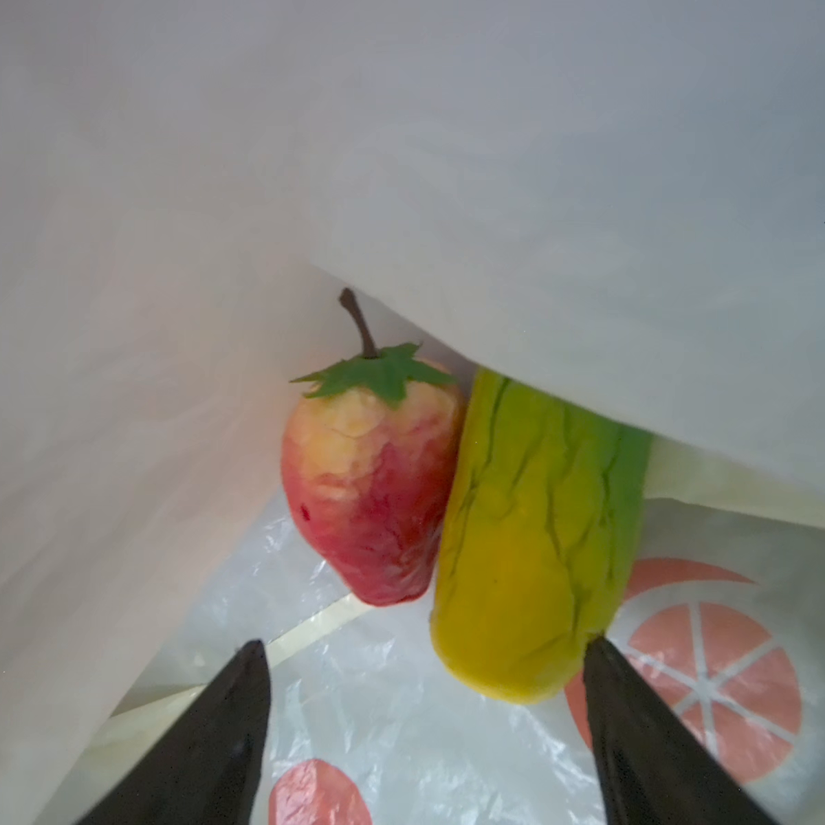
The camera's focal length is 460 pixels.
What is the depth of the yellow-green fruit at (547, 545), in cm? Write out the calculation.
Real size ~ 4.6 cm
Endpoints: (444, 525), (632, 563)
Size in pixels = sqrt((632 - 444)**2 + (563 - 525)**2) = 192 px
Depth = focal length * real size / size in pixels = 460 * 4.6 / 192 = 11.0 cm
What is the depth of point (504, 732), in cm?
15.0
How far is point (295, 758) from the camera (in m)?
0.177
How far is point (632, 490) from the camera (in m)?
0.113
